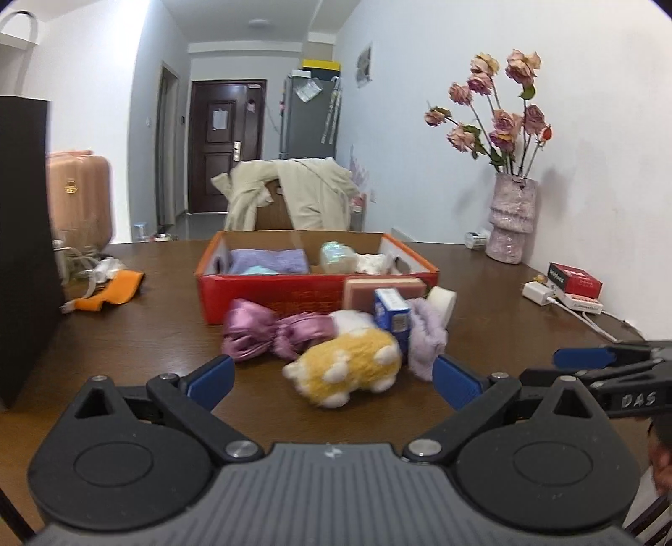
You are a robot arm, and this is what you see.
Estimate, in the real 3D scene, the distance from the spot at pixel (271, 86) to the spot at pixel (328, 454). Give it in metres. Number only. 5.016
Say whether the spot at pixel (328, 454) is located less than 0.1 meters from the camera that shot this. yes
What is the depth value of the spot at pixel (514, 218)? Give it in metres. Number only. 0.716
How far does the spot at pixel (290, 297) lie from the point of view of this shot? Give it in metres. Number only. 0.396
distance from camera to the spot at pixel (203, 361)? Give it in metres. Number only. 0.320
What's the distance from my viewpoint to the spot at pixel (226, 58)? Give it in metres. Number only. 3.632
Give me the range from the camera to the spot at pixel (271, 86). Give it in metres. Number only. 4.004
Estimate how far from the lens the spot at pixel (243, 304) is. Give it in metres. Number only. 0.336
